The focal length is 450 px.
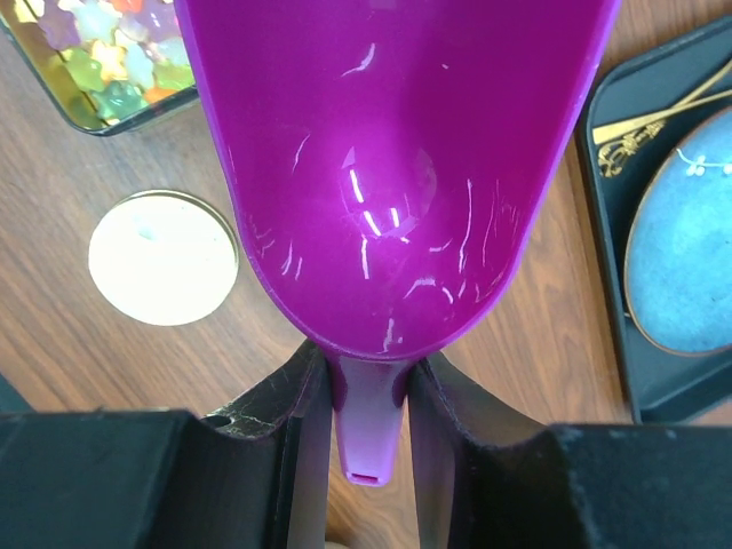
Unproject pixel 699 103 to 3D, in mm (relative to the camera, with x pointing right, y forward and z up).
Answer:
(240, 329, 132)

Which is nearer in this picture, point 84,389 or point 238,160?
point 238,160

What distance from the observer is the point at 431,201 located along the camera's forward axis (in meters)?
0.084

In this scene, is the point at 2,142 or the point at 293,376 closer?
the point at 293,376

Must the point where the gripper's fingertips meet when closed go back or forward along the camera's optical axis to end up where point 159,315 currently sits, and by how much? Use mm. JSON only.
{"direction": "forward", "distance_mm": 132}

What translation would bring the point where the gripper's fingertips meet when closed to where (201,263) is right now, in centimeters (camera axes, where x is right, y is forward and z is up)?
(-10.6, 12.9, 2.9)

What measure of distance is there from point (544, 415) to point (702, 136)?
0.258m

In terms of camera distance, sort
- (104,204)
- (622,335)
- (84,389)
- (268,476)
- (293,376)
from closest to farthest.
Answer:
(268,476), (293,376), (104,204), (84,389), (622,335)

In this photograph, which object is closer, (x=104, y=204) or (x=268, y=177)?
(x=268, y=177)

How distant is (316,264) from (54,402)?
11.75 inches

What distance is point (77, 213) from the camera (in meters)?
0.260

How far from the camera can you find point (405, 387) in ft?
0.391

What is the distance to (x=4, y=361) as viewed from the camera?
27.8cm

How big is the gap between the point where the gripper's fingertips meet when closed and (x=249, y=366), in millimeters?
197

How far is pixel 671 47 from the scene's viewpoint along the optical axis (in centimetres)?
28.8

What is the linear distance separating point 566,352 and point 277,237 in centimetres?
36.2

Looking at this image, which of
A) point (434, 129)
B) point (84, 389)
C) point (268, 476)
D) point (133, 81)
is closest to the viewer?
point (268, 476)

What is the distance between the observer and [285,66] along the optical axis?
2.88 inches

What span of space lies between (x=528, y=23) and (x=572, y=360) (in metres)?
0.383

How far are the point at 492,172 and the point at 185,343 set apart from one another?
0.277m

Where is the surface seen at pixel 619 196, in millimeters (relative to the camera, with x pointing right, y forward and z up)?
(187, 341, 65)

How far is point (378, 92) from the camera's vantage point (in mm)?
76

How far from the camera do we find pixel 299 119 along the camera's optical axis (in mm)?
79

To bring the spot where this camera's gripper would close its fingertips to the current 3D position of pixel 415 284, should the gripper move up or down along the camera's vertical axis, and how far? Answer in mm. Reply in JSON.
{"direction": "up", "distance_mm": 17}

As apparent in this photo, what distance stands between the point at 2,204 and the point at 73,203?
0.116ft

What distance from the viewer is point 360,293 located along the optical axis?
0.302 ft

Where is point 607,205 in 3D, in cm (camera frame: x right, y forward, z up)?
(17.7, 34.0, 5.8)
